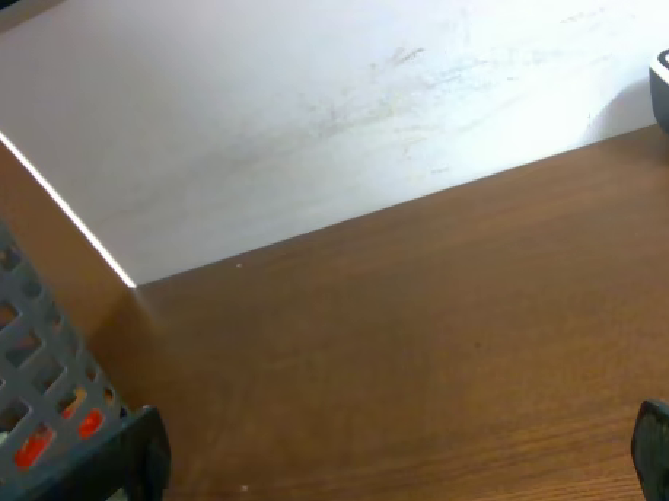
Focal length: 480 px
jaw tip to the grey perforated plastic basket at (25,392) distance: 26.9 centimetres
